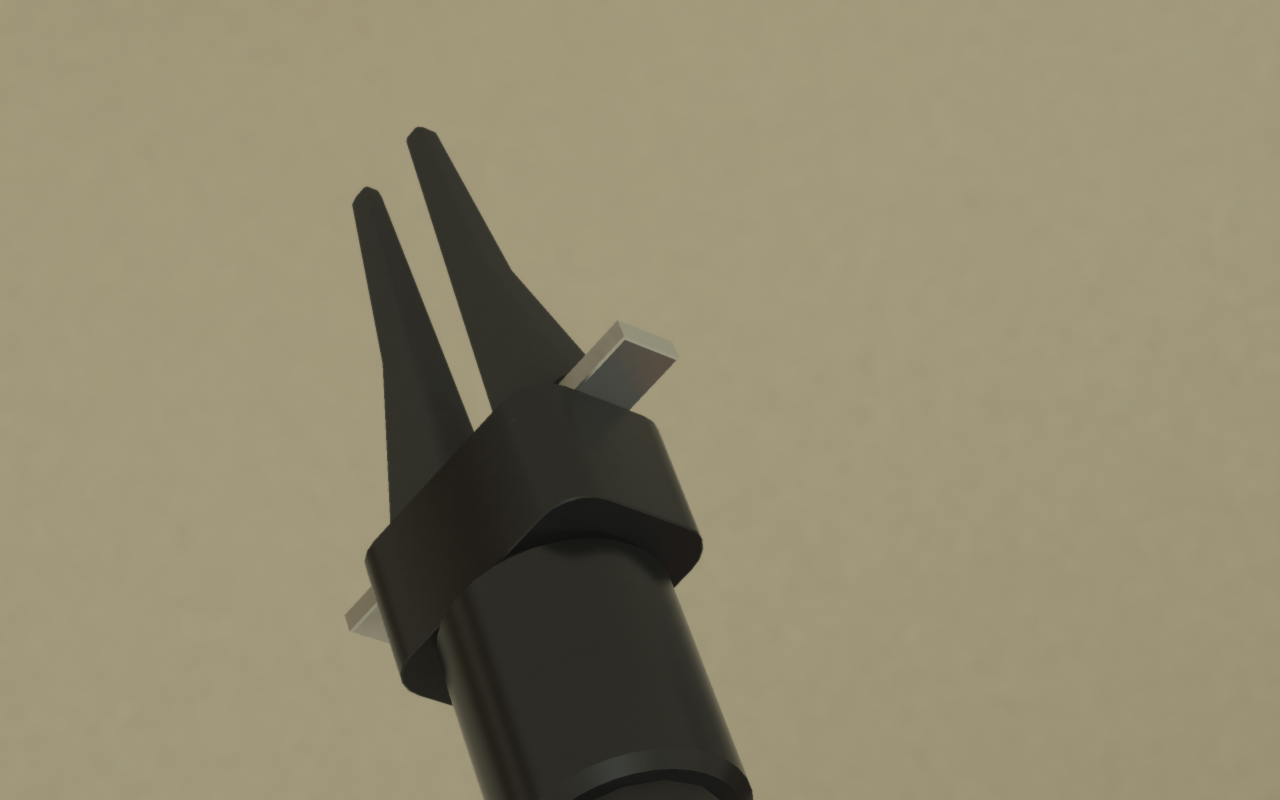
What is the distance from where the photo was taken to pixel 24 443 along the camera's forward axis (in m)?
1.926

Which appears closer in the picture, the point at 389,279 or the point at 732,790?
the point at 732,790

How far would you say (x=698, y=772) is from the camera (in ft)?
2.559

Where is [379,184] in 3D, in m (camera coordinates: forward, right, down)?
(2.058, -0.140, -0.116)

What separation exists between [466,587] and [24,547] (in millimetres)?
1102

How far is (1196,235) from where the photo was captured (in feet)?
6.989

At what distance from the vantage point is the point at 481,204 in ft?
6.762

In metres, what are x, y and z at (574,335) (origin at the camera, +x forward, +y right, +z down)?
(2.021, -0.035, -0.034)

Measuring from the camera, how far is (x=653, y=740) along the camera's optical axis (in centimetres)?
77.7

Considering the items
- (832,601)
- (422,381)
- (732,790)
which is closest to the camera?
(732,790)

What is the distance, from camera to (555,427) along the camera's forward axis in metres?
0.822

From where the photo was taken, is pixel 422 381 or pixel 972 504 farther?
pixel 972 504

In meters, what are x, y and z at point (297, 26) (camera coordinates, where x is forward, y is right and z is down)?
(2.112, -0.189, -0.206)

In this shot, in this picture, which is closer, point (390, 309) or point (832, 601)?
point (390, 309)

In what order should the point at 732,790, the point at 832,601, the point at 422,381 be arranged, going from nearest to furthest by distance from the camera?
the point at 732,790
the point at 422,381
the point at 832,601

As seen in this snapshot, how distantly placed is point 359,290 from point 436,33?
18.6 cm

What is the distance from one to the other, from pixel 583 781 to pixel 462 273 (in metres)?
0.156

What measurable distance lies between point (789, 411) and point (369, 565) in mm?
1171

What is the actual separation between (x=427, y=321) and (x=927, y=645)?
106.7 cm

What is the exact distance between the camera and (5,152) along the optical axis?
202.9cm

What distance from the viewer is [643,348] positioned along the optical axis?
2.733 feet

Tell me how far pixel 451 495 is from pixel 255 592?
1.075m

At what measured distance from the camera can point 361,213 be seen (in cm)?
92.8
